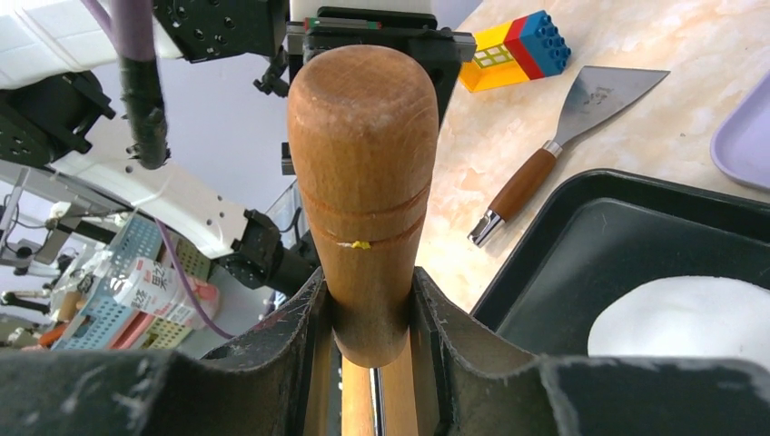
(1) If this photo were rotated 180 degrees, would the dough end up to the right or left of the rolling pin?
(A) left (B) right
Solution: (A) left
(2) If the scraper is going to bump into the rolling pin by moving sideways, it has to move which way in the picture, left or right?
(A) left (B) right
Solution: (A) left
(3) Viewing this photo on a small screen that starts at the top and scrolls down, which of the dough or the rolling pin comes into view first?
(A) the dough (B) the rolling pin
Solution: (B) the rolling pin
(4) If this photo were mirrored side-to-side, on which side of centre would the dough be: left or right?
(A) right (B) left
Solution: (B) left
(5) If you faced the camera, which of your ears, right or left, would be farther from the black tray near x=626, y=229?
(A) left (B) right
Solution: (B) right
